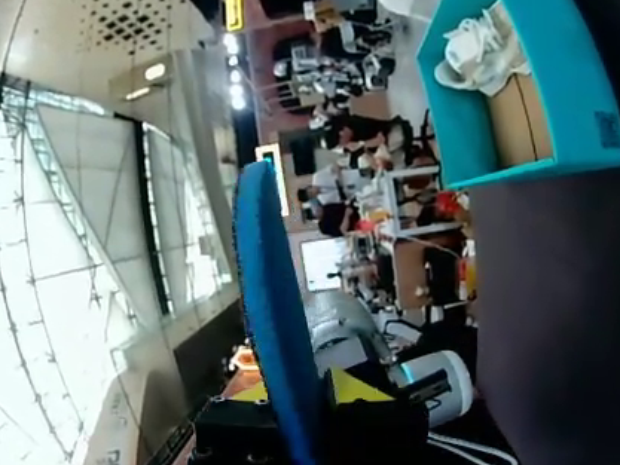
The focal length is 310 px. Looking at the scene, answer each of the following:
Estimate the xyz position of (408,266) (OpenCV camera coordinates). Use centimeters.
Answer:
(84.1, 28.6, 258.7)

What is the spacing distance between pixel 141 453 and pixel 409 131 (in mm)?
5521

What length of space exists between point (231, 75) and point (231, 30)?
118.7 centimetres

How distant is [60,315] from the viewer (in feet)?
10.04

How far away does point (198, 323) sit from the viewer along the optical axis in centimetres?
559.8

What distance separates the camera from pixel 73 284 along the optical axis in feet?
11.18

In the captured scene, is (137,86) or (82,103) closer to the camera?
(82,103)

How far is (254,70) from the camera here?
5.67m

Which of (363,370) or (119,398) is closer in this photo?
(363,370)

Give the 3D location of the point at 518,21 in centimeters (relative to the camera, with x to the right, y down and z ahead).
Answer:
(21.5, -22.7, 21.7)

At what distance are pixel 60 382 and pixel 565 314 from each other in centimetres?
463.5

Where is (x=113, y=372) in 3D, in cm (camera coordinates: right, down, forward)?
(-287.3, 197.5, 357.3)

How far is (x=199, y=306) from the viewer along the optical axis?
19.081 feet

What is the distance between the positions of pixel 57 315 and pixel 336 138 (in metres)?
4.08

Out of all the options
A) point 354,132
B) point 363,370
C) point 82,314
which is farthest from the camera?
point 82,314

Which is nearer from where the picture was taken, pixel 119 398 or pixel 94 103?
pixel 119 398

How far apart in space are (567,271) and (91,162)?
549.4 cm

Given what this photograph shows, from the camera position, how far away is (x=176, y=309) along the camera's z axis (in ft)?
17.12

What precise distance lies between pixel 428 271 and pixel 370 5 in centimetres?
297.2

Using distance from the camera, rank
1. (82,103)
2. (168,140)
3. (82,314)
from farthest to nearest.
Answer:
(168,140) > (82,103) > (82,314)

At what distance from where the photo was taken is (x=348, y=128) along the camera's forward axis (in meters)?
2.86

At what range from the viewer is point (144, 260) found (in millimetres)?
4832

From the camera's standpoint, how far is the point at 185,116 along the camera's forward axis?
5.58 m
